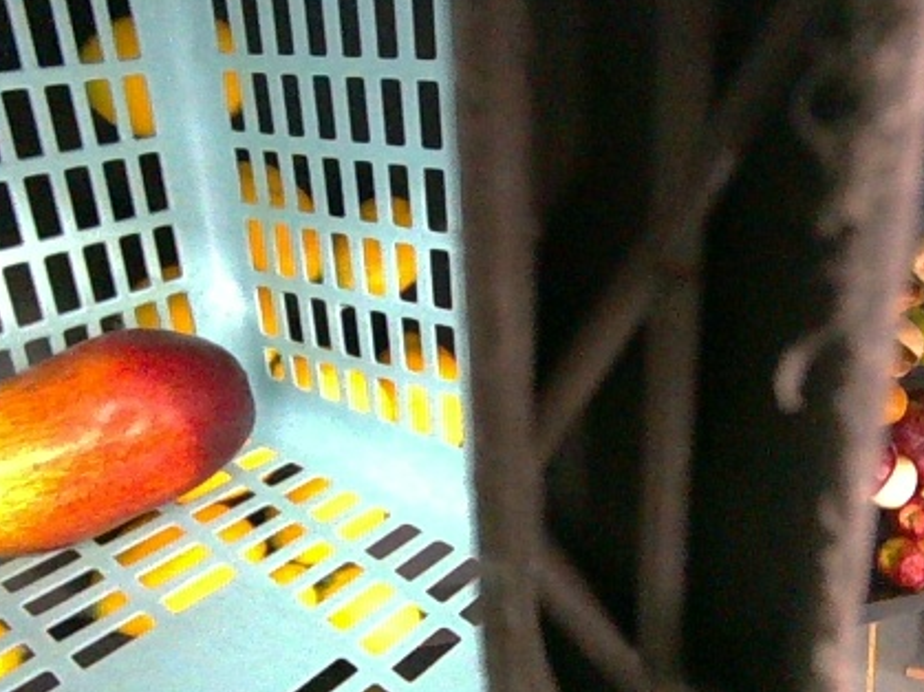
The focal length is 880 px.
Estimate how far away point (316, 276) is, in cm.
33.4
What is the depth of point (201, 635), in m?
0.26
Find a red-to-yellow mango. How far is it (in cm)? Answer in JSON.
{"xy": [71, 441], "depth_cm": 25.5}
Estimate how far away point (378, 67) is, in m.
0.27
